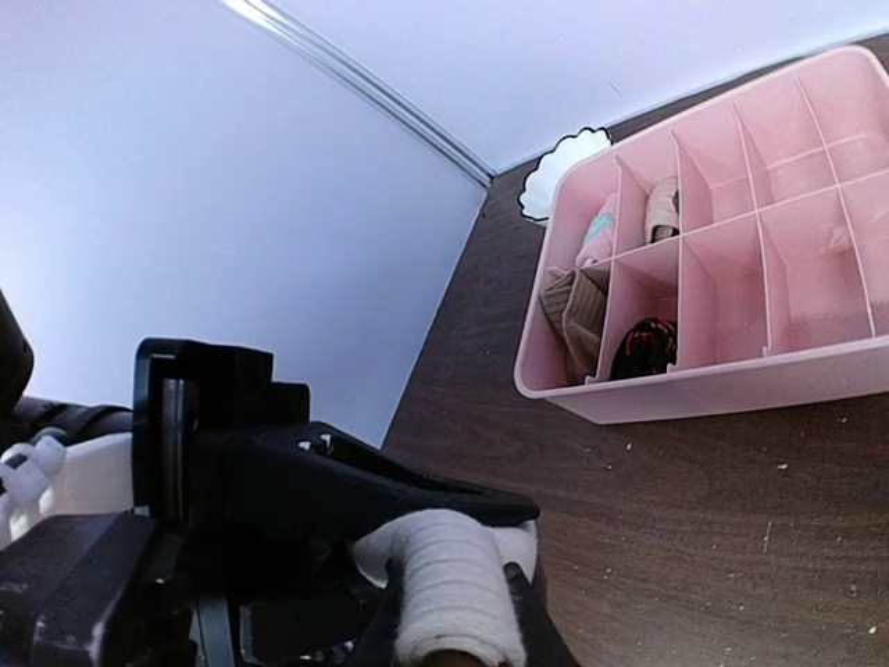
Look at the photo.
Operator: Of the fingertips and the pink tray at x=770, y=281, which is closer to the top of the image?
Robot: the pink tray at x=770, y=281
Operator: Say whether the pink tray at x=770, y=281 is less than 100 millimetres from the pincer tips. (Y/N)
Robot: N
